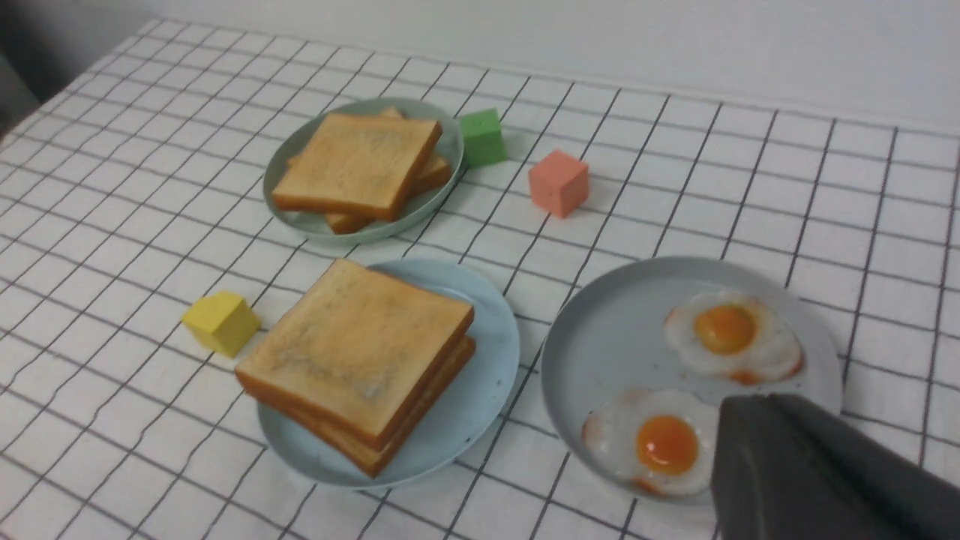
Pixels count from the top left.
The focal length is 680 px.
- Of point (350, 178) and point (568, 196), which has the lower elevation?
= point (568, 196)
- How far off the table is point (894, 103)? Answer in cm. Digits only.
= 1.8
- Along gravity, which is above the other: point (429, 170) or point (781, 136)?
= point (429, 170)
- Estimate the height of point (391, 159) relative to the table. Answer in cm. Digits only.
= 4.2
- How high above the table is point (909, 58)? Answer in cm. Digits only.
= 6.1
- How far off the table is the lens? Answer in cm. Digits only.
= 40.6
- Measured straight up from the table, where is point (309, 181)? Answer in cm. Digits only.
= 4.4
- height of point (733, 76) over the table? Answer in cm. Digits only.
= 2.5
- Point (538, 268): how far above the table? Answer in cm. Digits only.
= 0.0
